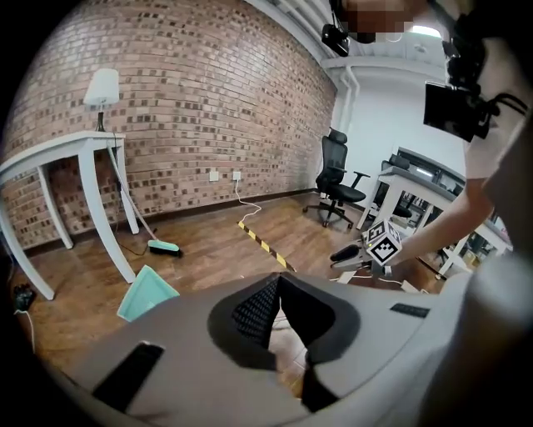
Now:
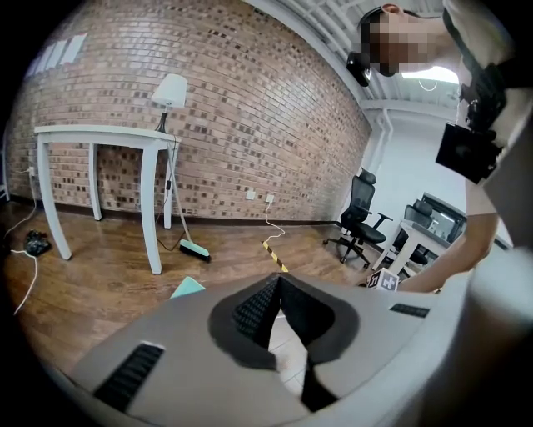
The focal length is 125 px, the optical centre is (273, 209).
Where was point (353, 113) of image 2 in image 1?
[314, 73]
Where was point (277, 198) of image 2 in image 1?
[245, 173]
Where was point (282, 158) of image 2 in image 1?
[241, 128]
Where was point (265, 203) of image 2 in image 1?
[232, 181]
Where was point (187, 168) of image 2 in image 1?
[138, 163]
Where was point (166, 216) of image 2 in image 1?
[130, 221]
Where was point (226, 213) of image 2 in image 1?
[192, 202]
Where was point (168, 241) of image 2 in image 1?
[139, 246]
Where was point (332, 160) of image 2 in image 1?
[298, 124]
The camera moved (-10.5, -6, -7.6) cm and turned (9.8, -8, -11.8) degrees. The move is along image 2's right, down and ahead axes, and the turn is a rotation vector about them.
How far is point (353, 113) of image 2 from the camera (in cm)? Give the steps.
Same point in image 1: (314, 73)
Lens distortion: too large to triangulate
Depth by eye ~ 154.4 cm
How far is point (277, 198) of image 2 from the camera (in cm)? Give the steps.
Same point in image 1: (245, 173)
Lens distortion: small
Corrected for the turn = (245, 173) rotated by (-9.8, 8, 11.8) degrees = (269, 193)
Shift in x = 269 - 277 = -8 px, too small to triangulate
Depth by eye ~ 150.0 cm
